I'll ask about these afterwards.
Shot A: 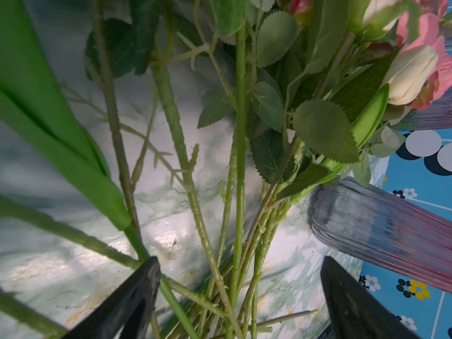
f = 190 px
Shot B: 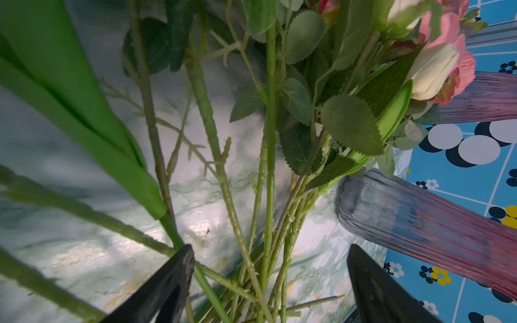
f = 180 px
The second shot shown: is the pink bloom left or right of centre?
right
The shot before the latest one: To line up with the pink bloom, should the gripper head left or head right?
right
